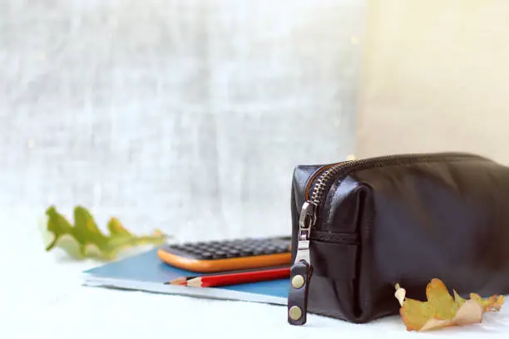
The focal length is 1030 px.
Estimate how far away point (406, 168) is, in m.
0.610
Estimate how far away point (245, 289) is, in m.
0.637
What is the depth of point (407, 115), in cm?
88.8
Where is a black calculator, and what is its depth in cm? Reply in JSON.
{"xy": [229, 253], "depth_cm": 68.6}
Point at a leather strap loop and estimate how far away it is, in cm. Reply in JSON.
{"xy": [298, 292], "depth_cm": 57.7}
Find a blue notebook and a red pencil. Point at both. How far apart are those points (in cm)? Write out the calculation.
Blue notebook: pixel (161, 273), depth ≈ 68.2 cm
Red pencil: pixel (239, 277), depth ≈ 65.2 cm
Offset across the image ≈ 5.2 cm
Depth offset = 68.2 − 65.2 = 3.0 cm
Total distance = √(offset across the image² + depth offset²) = √(5.2² + 3.0²) = 6.0 cm
